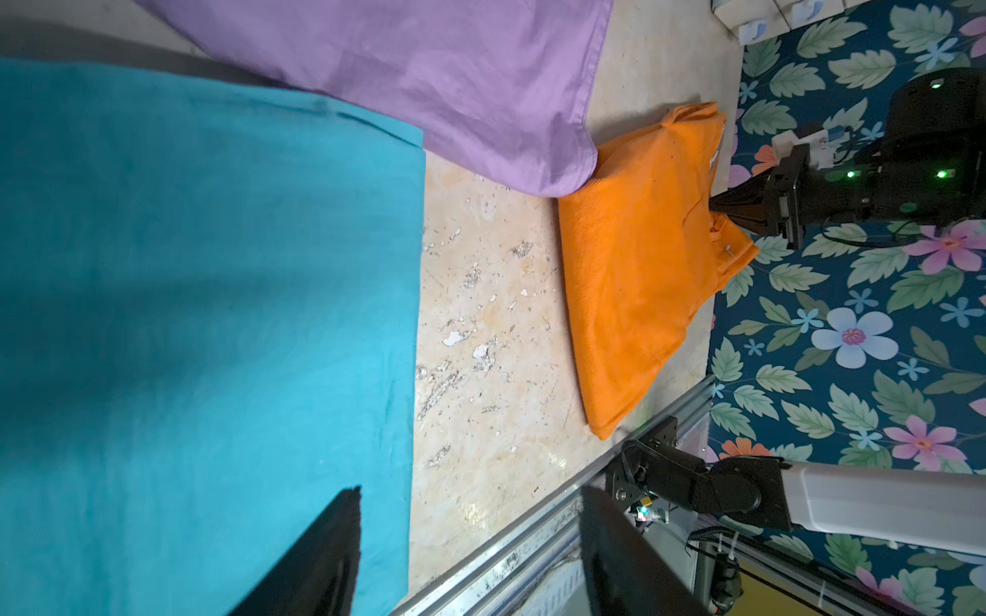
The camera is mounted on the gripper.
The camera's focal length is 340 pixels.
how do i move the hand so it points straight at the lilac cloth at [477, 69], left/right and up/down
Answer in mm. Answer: left by 1 mm, up by 113 mm
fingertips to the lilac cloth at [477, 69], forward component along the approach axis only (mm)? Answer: 165 mm
